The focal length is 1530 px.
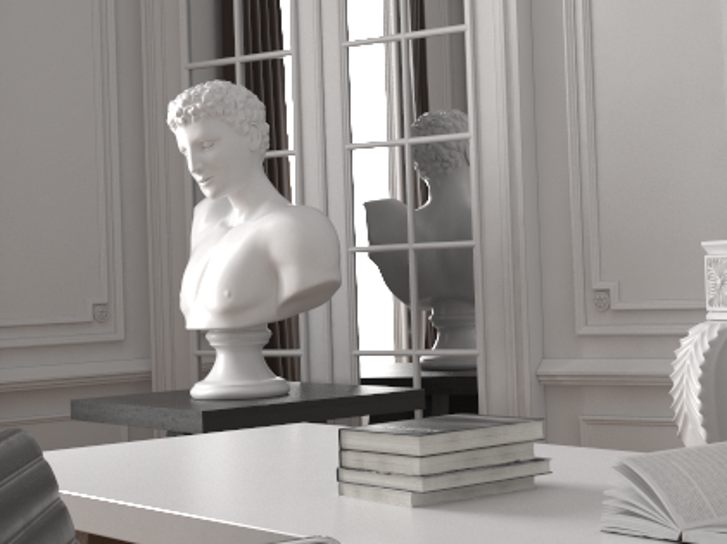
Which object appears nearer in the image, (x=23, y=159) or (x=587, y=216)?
(x=587, y=216)

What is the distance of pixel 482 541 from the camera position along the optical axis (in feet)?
6.28

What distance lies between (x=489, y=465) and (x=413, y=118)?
262 centimetres

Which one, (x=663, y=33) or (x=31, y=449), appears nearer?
(x=31, y=449)

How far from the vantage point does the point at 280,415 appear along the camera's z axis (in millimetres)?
4175

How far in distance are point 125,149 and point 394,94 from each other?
118cm

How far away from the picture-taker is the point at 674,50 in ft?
14.1

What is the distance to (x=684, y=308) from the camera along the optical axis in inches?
169

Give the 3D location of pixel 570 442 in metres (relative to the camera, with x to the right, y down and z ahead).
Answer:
(0.62, 0.51, 4.54)

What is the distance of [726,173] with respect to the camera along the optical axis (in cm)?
422

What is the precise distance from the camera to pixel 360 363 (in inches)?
195

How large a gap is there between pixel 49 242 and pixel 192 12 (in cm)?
94

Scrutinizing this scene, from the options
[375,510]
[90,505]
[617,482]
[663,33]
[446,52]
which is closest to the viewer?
[617,482]

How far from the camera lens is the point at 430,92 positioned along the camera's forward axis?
4755 mm

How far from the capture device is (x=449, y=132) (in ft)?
15.5

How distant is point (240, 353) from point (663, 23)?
1.54 m

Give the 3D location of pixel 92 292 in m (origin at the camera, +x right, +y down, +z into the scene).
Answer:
(-0.95, 0.07, 5.45)

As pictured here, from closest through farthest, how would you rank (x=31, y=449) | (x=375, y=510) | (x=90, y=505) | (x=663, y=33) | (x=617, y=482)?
(x=31, y=449) → (x=617, y=482) → (x=375, y=510) → (x=90, y=505) → (x=663, y=33)

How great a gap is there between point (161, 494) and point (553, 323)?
2.28 m

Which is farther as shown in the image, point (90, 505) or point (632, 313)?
point (632, 313)

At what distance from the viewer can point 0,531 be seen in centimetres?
152

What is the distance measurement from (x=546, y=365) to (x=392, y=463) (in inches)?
92.5

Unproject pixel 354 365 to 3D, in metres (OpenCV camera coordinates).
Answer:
(-0.03, 0.30, 4.94)
